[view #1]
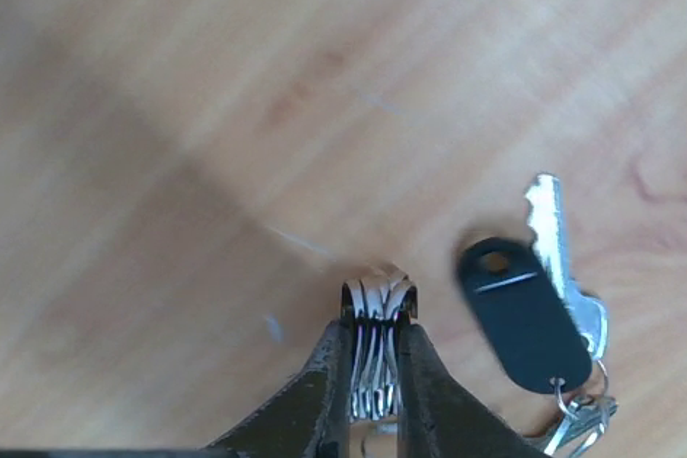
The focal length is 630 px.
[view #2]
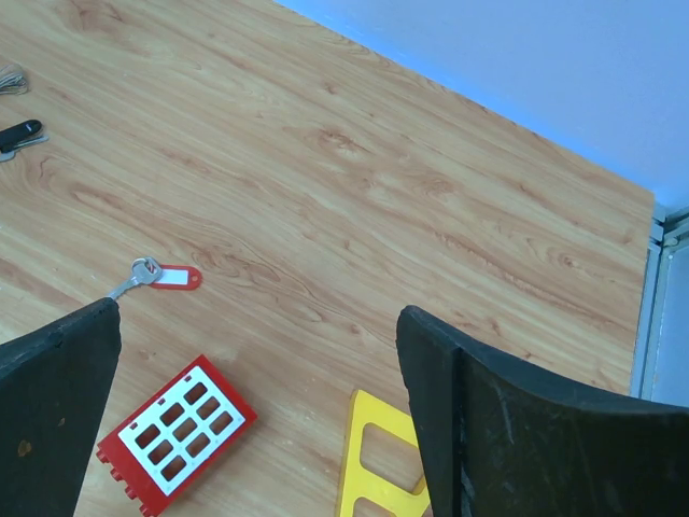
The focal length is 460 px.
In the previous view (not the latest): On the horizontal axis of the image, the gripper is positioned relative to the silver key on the left.
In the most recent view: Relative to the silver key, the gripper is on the right.
